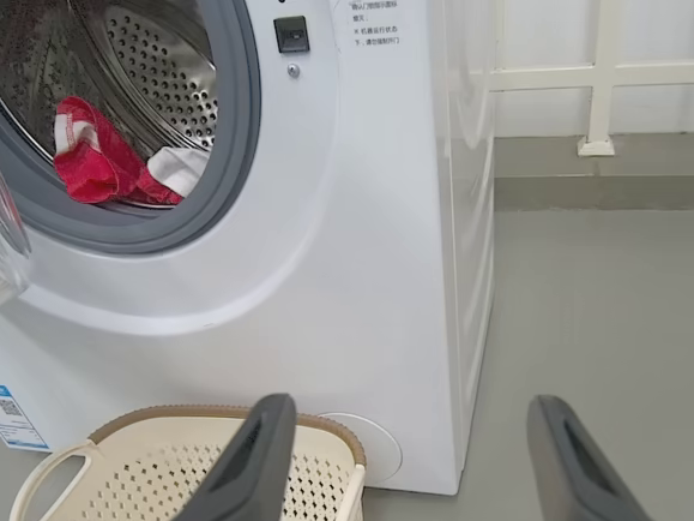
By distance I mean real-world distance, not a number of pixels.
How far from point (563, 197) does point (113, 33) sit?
80.9 centimetres

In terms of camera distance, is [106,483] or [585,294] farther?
[585,294]

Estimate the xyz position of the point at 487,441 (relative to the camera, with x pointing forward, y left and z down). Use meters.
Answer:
(0.657, -0.161, 0.208)

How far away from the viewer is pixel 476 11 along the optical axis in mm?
531

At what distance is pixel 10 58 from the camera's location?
631 mm

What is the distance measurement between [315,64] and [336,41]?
32mm

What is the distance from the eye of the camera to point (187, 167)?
0.584 meters

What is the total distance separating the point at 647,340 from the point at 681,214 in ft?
1.331

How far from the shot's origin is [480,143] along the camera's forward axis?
0.600 meters

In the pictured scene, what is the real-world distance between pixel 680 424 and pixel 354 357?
406 mm

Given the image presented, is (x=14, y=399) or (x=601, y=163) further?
(x=601, y=163)

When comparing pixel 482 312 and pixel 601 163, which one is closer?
pixel 482 312

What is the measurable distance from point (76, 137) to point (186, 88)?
23.3cm

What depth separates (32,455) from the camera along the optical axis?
77.0 centimetres

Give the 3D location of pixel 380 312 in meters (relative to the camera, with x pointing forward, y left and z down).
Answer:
(0.480, -0.027, 0.043)

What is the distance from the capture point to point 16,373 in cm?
66.4

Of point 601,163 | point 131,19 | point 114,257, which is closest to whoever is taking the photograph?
point 114,257

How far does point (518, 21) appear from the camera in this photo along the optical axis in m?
1.138

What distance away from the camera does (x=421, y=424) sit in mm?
533

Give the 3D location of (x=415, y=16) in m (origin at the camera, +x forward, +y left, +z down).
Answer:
(0.362, -0.041, -0.145)

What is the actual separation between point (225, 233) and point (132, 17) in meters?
0.414

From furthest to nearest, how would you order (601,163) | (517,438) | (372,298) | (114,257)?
(601,163), (517,438), (114,257), (372,298)

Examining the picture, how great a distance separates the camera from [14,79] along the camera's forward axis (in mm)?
624
